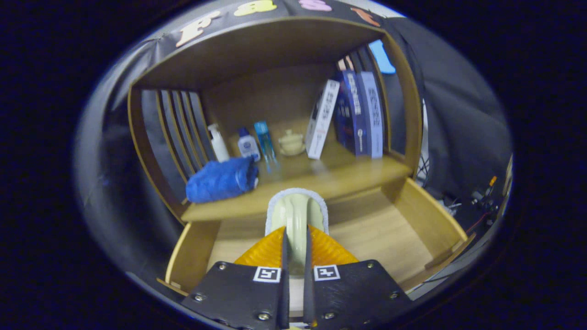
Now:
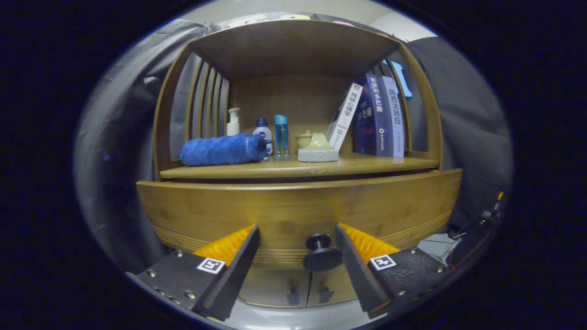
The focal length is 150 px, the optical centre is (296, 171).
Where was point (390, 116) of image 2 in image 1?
[368, 117]
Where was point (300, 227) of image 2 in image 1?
hidden
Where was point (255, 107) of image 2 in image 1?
[232, 113]
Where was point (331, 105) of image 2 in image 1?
[309, 96]
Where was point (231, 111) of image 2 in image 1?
[210, 128]
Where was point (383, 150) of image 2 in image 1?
[362, 152]
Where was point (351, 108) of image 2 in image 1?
[328, 111]
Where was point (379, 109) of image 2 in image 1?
[358, 110]
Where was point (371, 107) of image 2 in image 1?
[349, 108]
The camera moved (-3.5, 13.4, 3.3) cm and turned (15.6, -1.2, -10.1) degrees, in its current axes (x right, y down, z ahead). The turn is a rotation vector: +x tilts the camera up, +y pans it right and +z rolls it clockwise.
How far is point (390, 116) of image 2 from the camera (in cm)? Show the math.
Match in image 1: (368, 117)
Lens distortion: too large to triangulate
Estimated depth ≈ 29.2 cm
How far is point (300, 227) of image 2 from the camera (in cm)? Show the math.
Match in image 1: hidden, so can't triangulate
Estimated depth ≈ 15.1 cm
